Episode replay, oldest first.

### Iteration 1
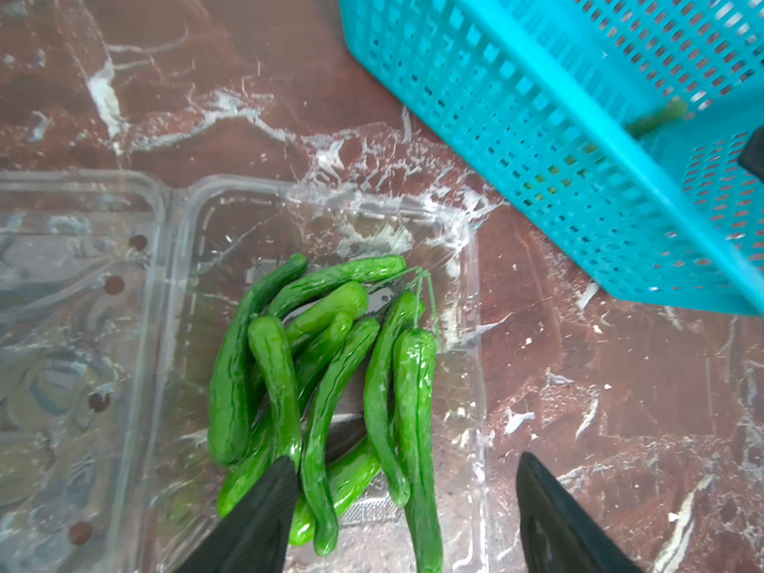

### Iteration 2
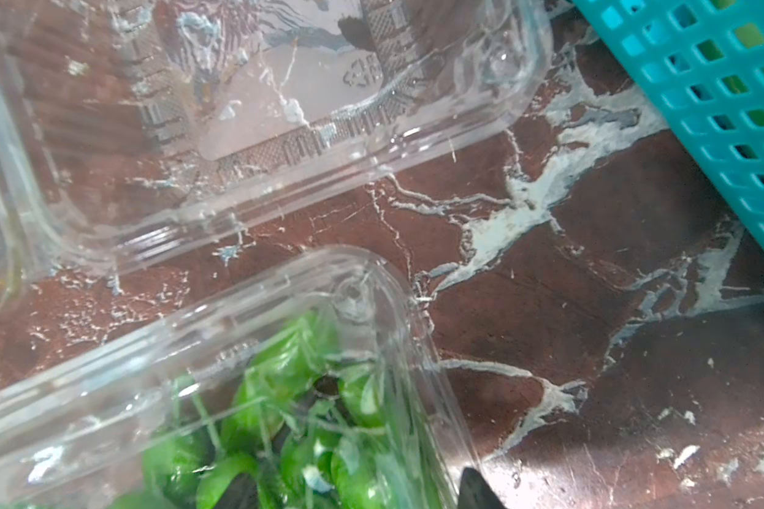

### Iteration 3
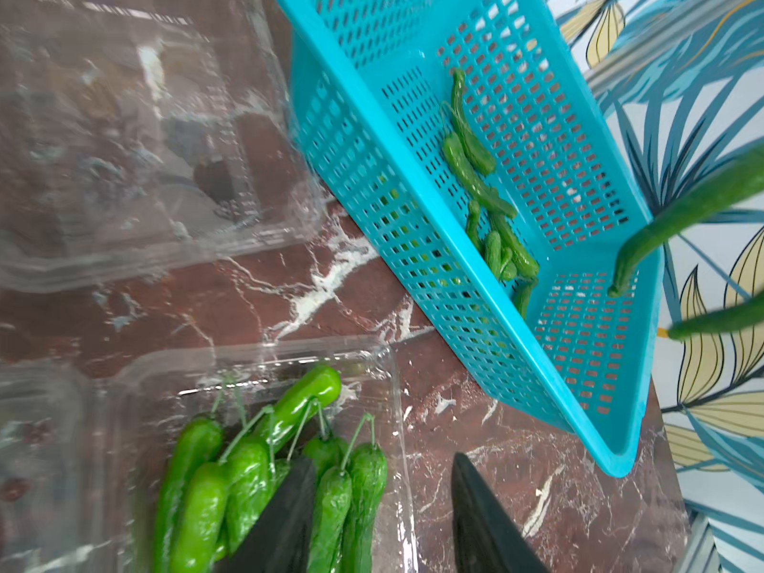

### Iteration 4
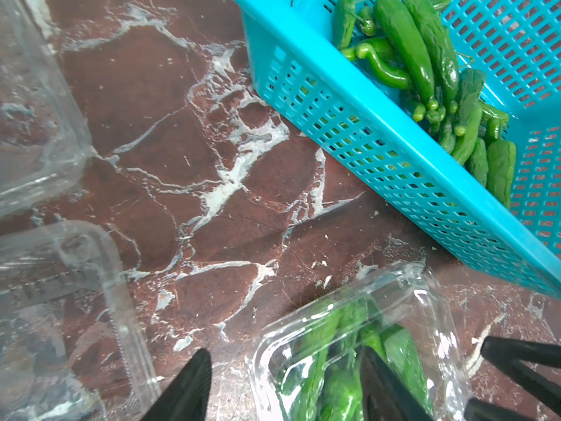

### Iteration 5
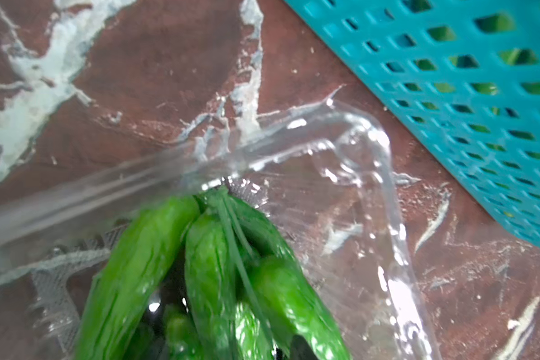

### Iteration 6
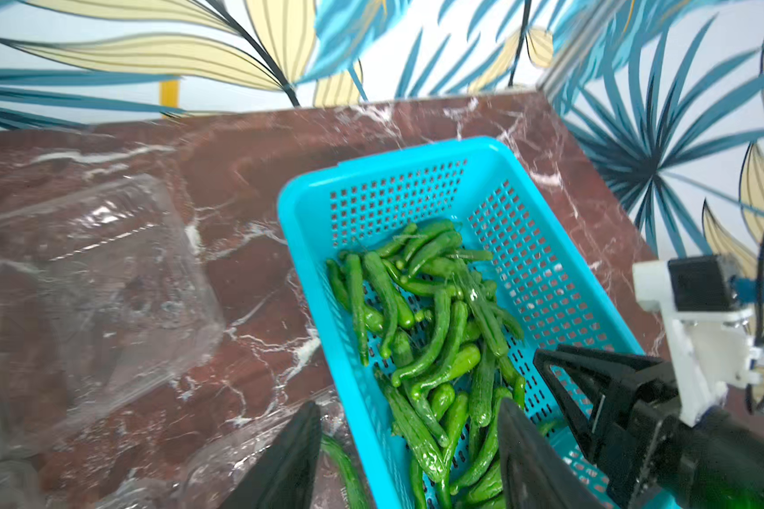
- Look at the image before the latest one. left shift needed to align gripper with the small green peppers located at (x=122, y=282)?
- Yep.
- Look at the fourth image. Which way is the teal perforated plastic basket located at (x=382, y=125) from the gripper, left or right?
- Right!
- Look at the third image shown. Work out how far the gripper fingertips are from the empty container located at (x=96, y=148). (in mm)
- The empty container located at (x=96, y=148) is 211 millimeters away.
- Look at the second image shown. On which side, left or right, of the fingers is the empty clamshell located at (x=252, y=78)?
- Left, as far as I can tell.
